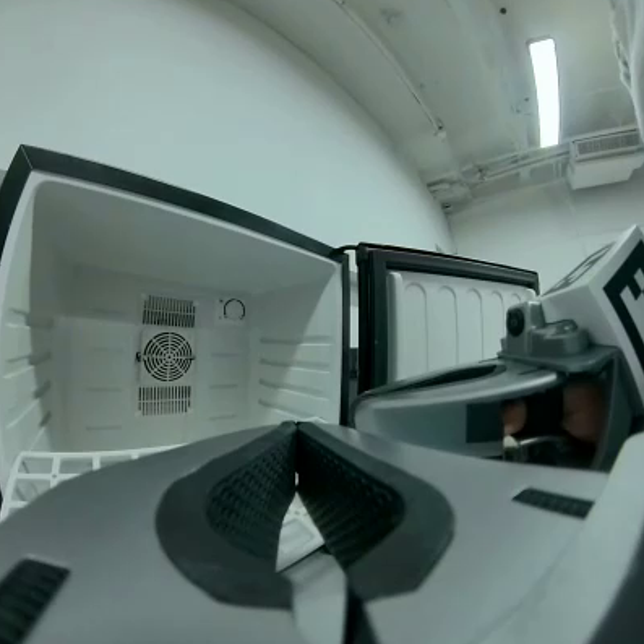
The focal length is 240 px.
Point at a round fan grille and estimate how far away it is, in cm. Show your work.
Location: (167, 357)
Edges: (150, 374), (186, 338)
Size in the image = sqrt((186 - 150)^2 + (374 - 338)^2) = 51 px
Physical size ≈ 8.2 cm
Depth = focal length * physical size / size in the image = 240 * 8.2 / 51 = 38.6 cm
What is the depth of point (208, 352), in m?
0.42
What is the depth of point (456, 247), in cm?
311.4
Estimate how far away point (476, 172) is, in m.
2.35
